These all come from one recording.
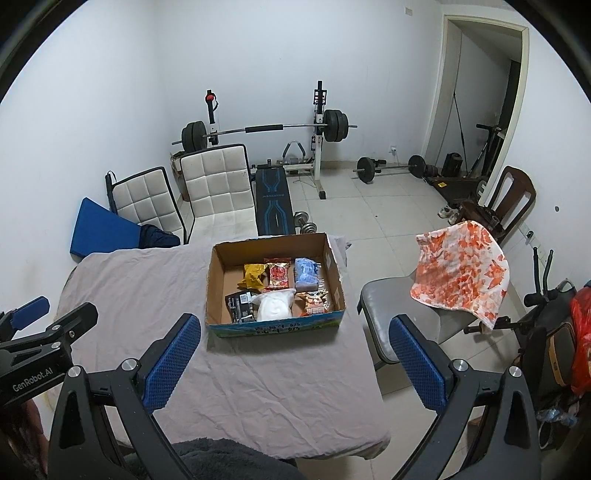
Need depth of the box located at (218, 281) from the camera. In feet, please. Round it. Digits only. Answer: 2
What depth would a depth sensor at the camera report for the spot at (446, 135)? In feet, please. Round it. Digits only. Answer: 7
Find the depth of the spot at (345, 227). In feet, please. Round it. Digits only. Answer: 6
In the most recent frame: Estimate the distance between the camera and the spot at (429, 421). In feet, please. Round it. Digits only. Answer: 3
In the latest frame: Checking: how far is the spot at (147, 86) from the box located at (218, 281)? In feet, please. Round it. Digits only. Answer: 6
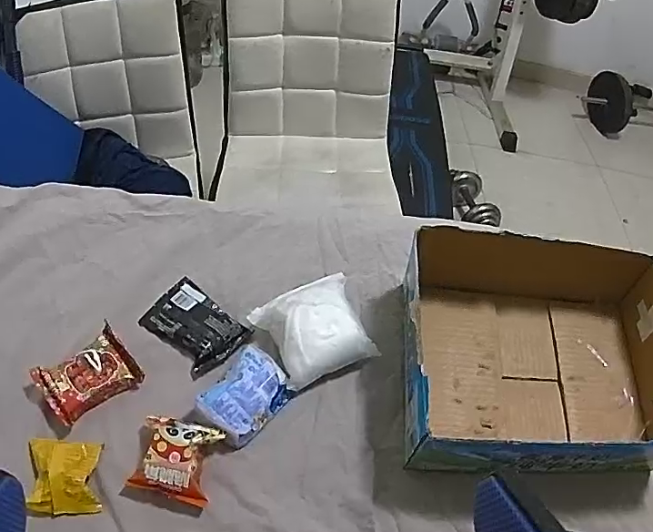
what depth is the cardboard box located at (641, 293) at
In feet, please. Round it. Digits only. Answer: 2
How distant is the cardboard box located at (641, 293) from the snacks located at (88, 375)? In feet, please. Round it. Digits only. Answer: 2
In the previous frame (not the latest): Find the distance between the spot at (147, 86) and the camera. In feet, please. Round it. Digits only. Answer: 4
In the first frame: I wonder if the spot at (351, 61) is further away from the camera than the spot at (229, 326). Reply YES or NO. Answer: YES
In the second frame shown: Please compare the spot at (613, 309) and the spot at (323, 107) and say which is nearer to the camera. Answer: spot at (613, 309)
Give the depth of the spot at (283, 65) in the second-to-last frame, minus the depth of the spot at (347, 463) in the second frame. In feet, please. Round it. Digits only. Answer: 3
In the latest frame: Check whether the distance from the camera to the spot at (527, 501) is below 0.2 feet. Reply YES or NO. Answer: NO
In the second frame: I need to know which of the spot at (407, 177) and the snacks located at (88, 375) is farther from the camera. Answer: spot at (407, 177)
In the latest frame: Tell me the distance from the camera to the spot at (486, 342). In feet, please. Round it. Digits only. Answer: 2
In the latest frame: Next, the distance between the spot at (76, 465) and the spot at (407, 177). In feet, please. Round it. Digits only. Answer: 5
